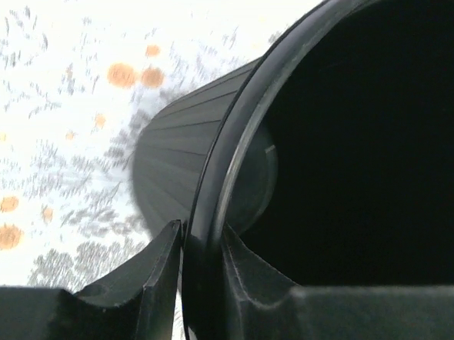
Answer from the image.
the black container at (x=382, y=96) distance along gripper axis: 10.7 cm
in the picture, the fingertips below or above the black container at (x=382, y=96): below
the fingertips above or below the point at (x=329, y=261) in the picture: above
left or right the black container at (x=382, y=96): right
